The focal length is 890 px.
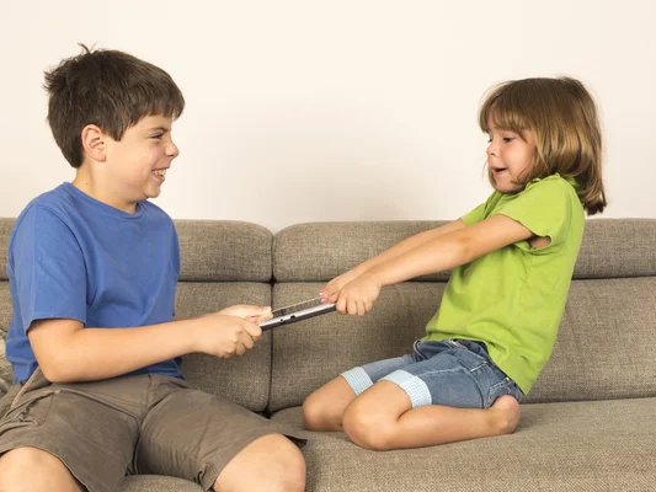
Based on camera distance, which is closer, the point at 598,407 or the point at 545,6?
the point at 598,407

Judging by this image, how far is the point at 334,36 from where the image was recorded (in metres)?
2.96

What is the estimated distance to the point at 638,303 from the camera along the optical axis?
246 cm

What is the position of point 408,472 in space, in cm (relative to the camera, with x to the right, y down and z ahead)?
(14, 40, 159)

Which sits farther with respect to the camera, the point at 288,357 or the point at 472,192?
the point at 472,192

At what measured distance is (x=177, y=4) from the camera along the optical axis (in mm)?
2914

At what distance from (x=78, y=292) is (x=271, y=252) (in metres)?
0.90

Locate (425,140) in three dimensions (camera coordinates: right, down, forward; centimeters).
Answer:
(33, -35, 300)

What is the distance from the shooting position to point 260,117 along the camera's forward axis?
2934mm

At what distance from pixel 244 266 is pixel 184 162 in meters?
0.60

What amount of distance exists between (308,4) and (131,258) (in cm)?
140

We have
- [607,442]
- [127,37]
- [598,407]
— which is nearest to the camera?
[607,442]

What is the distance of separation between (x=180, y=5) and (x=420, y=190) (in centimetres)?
100

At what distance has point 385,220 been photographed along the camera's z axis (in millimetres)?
2781

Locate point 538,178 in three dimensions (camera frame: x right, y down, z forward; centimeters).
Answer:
(48, -15, 204)

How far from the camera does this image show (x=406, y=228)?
2.54m

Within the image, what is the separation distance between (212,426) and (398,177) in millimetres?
1502

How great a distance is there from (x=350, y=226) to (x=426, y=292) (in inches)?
11.4

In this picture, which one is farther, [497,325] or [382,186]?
[382,186]

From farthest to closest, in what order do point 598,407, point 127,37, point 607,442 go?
point 127,37 → point 598,407 → point 607,442

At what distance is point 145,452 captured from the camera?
66.8 inches

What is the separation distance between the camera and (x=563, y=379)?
2310 millimetres

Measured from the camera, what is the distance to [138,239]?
1.91 m
